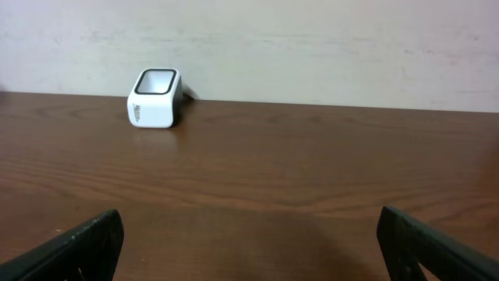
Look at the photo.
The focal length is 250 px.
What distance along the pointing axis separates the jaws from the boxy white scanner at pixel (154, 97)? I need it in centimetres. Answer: 38.6 cm.
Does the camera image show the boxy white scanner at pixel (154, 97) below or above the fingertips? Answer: Above.
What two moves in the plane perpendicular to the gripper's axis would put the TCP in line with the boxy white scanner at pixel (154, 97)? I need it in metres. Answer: 0.174 m to the left, 0.053 m down.
